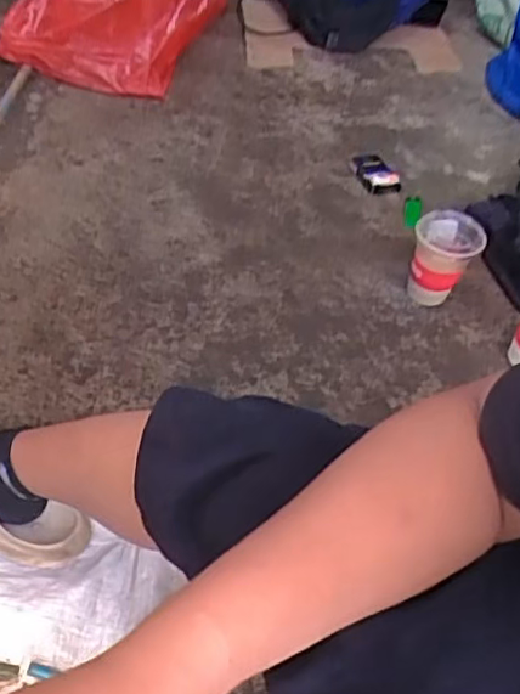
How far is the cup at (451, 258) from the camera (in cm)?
109.1
